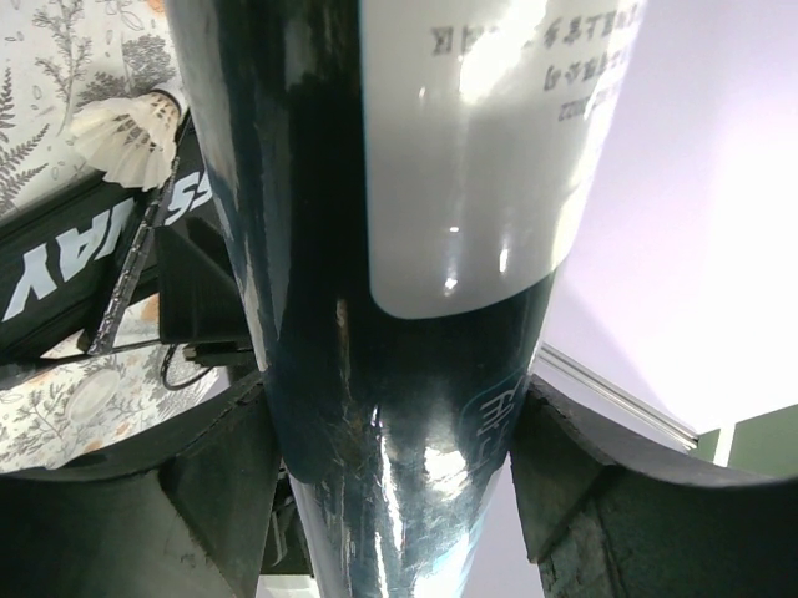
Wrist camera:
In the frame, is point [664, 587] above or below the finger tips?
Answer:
Below.
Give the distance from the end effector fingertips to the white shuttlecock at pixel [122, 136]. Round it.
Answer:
Approx. 13 inches.
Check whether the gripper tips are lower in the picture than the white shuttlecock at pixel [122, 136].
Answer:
Yes.
